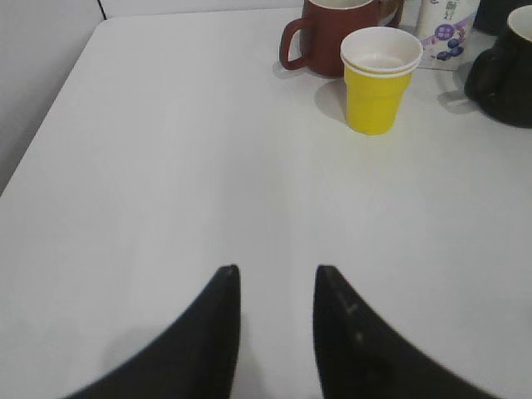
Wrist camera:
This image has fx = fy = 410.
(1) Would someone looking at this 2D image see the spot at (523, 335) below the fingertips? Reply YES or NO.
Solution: YES
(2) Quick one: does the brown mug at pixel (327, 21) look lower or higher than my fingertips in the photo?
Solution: higher
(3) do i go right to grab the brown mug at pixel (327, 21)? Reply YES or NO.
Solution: YES
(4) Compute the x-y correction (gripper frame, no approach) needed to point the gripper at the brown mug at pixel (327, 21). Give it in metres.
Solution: right by 0.061, then up by 0.079
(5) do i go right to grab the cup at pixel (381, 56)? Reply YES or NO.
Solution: YES
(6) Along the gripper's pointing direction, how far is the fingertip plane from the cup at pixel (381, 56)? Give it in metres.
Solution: 0.323
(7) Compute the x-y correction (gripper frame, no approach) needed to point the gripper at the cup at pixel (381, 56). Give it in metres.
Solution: right by 0.109, then up by 0.047
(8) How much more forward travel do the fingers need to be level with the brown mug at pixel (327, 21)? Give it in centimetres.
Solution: 36.7
